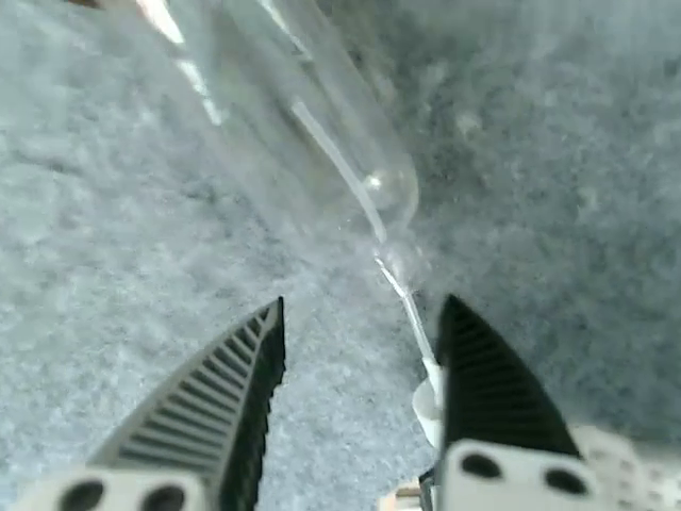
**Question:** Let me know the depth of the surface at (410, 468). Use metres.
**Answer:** 0.193 m.

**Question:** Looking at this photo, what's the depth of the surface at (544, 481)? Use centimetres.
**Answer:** 7.3 cm.

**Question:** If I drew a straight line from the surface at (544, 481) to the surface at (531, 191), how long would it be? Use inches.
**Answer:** 3.9 in.

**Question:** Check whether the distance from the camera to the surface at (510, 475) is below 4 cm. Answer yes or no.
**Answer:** No.

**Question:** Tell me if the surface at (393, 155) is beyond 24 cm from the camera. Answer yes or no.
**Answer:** No.

